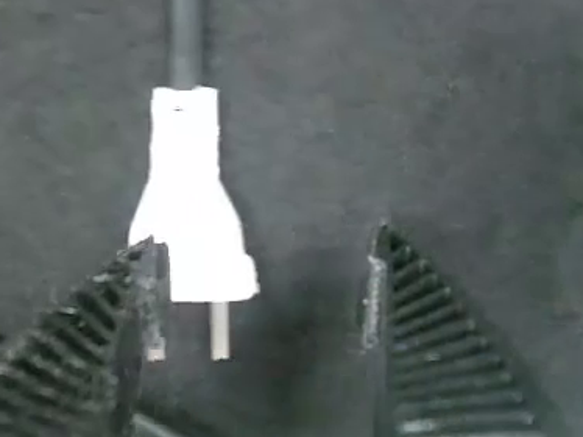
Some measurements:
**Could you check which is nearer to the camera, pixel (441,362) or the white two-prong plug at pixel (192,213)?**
pixel (441,362)

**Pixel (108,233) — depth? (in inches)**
5.5

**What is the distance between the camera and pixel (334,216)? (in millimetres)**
143

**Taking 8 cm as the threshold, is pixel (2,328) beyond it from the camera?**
yes

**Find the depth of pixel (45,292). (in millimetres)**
144

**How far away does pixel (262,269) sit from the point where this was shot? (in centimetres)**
14.7

